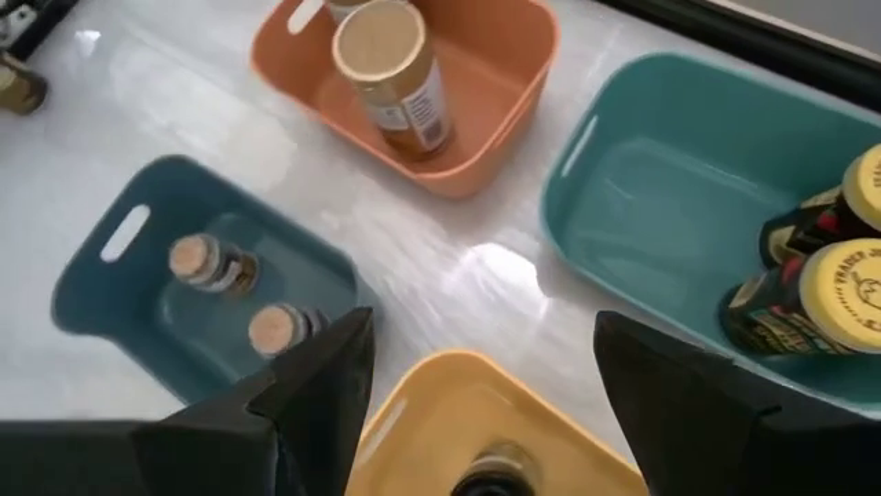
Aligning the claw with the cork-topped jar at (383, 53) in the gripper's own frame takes 0.048 m to the left and 0.073 m up.
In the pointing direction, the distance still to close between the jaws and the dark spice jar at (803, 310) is 0.088 m.
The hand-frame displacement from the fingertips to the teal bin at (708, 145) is 0.173 m to the right, 0.016 m up and 0.220 m forward.
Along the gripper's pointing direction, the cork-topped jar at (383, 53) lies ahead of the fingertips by 0.201 m.
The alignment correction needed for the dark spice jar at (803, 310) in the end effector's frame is 0.157 m to the right and 0.043 m down.
